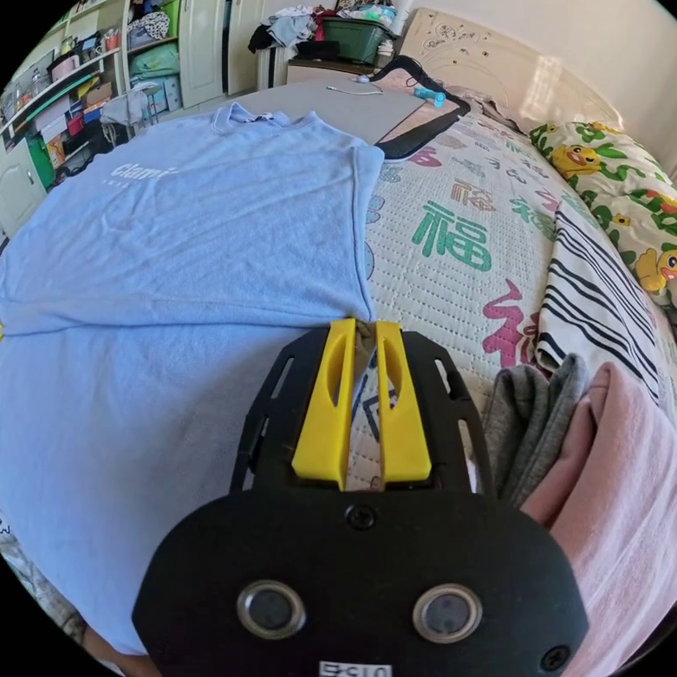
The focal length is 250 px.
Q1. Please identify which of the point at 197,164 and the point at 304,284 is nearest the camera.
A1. point at 304,284

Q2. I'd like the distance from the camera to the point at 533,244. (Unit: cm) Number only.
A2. 26.6

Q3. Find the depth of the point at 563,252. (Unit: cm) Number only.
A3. 24.7

